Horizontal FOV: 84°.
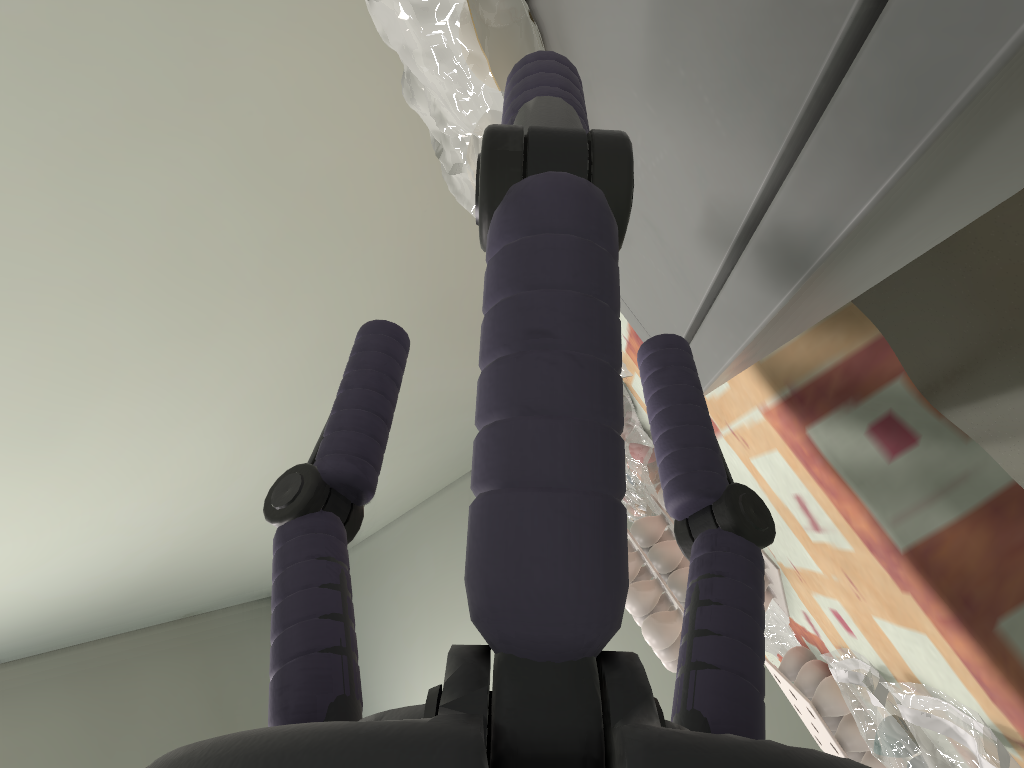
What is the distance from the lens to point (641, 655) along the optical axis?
9.596ft

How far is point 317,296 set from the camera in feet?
3.34

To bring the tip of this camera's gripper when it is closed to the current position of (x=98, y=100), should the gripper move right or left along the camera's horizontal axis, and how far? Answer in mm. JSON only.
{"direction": "left", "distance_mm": 401}

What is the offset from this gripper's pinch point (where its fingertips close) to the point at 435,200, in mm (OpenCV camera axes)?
(-134, -293, 841)

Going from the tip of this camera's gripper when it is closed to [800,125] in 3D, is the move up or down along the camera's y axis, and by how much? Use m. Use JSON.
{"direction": "up", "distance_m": 0.029}

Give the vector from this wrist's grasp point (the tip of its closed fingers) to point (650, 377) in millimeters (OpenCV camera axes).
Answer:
(30, 17, 10)

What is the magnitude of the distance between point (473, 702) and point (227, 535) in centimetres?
209.0

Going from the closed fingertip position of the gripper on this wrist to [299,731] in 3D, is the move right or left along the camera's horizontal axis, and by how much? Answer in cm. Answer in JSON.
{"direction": "left", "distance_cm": 1.9}

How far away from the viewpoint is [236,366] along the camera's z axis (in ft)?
3.49

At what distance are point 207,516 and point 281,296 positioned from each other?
0.97 metres

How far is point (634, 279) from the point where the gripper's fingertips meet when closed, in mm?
124

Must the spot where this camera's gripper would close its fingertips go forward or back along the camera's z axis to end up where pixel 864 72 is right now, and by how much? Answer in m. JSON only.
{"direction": "back", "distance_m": 0.042}

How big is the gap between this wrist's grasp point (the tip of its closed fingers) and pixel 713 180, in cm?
5.6

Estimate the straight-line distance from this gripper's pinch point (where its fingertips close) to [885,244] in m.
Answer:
0.11

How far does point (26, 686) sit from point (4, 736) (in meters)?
0.15

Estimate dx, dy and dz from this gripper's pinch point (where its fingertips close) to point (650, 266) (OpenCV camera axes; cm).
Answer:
(4.8, -2.5, 8.5)

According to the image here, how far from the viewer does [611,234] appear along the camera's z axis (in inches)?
2.23

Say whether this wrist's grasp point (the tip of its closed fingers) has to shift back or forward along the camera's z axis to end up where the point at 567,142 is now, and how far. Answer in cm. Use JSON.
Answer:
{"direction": "back", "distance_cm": 7.0}

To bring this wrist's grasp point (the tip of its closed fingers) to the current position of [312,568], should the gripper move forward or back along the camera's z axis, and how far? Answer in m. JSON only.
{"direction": "back", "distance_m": 0.028}

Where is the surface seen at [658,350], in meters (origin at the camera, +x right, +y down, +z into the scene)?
(0.037, -0.008, 0.143)
